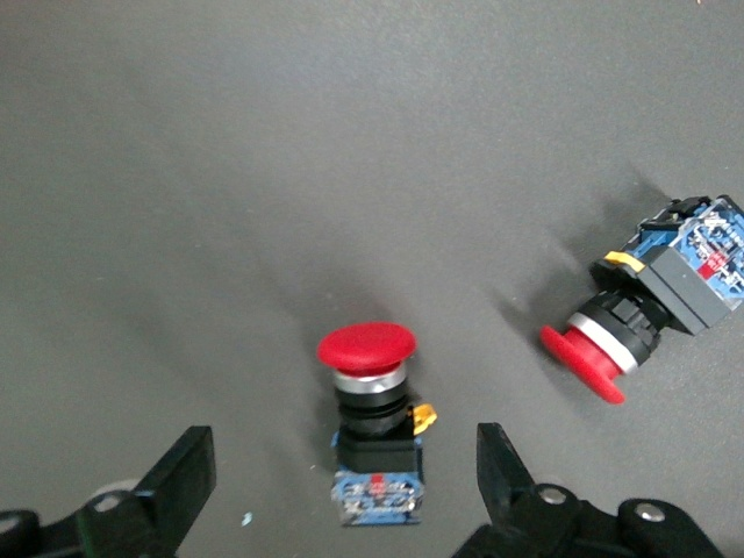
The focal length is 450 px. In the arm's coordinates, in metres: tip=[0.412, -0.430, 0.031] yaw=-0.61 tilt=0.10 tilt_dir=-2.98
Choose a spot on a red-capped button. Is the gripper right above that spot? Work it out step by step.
Red-capped button: at (372, 431)
Where the gripper would land: (349, 445)
Offset right in the image ≈ 0.009 m
Offset up in the image ≈ 0.005 m
Image right, in the arm's axes = (cos(yaw), sin(yaw)) = (cos(-0.61), sin(-0.61)) = (0.820, -0.573)
Image up, in the arm's axes = (-sin(yaw), cos(yaw)) = (0.573, 0.820)
Move = offset right * image right + offset up * image up = 0.009 * (0.820, -0.573) + 0.005 * (0.573, 0.820) = (0.010, -0.001) m
Goal = tip + move = (0.412, -0.430) + (0.010, -0.001) = (0.422, -0.431) m
Length of the move = sqrt(0.010^2 + (-0.001)^2) = 0.010 m
Lined up (within 0.02 m)? 0.010 < 0.02, so yes
